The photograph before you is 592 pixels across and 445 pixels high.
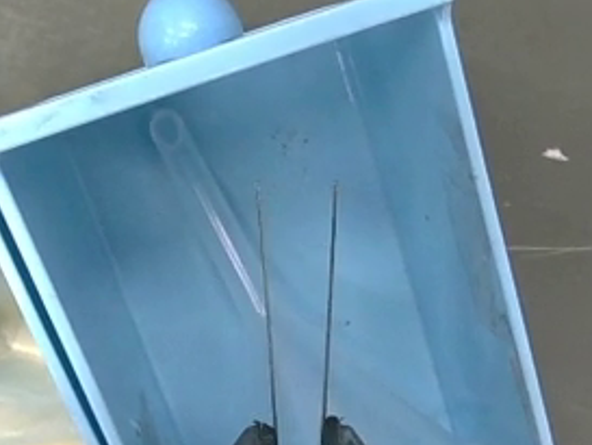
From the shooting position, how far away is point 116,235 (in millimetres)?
202

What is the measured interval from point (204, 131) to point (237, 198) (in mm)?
17

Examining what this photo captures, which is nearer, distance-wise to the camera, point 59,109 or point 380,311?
point 59,109

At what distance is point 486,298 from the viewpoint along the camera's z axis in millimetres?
153

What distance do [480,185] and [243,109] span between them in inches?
3.05

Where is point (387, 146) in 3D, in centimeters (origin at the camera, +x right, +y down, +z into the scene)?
(2.0, -1.7, 19.3)

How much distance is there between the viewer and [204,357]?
0.21 m

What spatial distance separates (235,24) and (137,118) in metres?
0.05

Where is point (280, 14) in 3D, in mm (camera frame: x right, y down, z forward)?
(-3, -47, 201)

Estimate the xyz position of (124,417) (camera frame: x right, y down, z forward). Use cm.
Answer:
(-3.0, 3.4, 14.7)

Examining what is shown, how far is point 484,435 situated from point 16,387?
103 mm

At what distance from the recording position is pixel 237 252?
207mm

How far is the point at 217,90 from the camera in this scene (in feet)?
0.65

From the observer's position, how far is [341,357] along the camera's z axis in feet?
0.71

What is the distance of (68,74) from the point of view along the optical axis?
0.20m

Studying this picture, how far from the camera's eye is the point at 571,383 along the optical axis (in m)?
0.23

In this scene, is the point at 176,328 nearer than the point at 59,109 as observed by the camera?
No

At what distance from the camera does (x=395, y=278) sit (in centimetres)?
21.3

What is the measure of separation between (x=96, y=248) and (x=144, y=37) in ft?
0.18

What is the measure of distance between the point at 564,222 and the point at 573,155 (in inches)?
0.68
